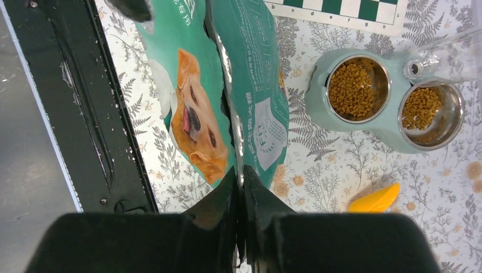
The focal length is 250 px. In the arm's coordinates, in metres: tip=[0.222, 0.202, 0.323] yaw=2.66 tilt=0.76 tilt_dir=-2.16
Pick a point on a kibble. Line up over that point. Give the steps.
Kibble: pixel (350, 91)
Going straight down, the gripper lands at: (226, 129)
Gap right in the picture ≈ 0.229 m
Gap up in the picture ≈ 0.071 m
Picture right, in the arm's axes = (cos(yaw), sin(yaw)) = (cos(2.66), sin(2.66)) = (-0.886, 0.463)
Picture up, in the arm's axes = (-sin(yaw), cos(yaw)) = (-0.463, -0.886)
Move = gap right × picture right + gap up × picture up = 0.229 × (-0.886, 0.463) + 0.071 × (-0.463, -0.886) = (-0.236, 0.043) m
Goal = tip + move = (0.222, 0.202) + (-0.236, 0.043) = (-0.014, 0.245) m
Length of the move = √((-0.236)² + 0.043²) = 0.240 m
Lined up already (within 0.02 m)? 0.240 ≥ 0.02, so no
